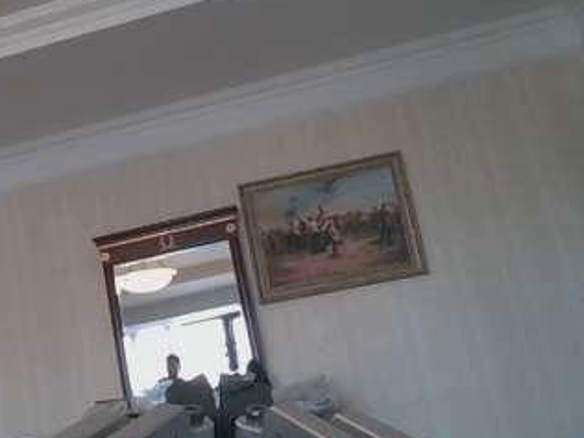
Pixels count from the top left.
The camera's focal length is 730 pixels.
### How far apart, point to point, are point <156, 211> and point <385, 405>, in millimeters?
About 1464 mm

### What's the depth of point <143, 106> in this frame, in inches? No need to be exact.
About 143 in

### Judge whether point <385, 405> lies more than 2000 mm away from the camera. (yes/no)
Yes

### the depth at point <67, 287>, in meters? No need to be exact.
About 3.64 m

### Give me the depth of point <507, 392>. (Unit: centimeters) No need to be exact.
About 342 cm

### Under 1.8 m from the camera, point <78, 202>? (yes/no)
No

